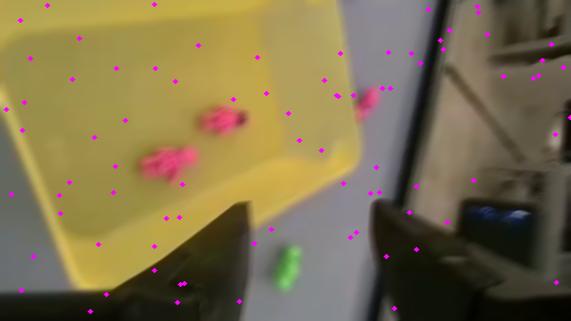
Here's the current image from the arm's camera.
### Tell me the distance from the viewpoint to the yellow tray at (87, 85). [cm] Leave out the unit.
18.6

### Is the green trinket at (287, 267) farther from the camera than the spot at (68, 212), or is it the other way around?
green trinket at (287, 267)

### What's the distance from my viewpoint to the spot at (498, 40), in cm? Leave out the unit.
309.0

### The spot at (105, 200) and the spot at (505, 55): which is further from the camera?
spot at (505, 55)

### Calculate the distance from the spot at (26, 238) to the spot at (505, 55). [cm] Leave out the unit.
353.2

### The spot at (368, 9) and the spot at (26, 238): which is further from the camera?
spot at (368, 9)

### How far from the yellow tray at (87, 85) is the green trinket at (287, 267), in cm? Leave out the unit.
18.8

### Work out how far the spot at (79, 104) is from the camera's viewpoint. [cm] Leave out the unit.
18.4

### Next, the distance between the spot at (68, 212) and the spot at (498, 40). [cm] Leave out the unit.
363.9

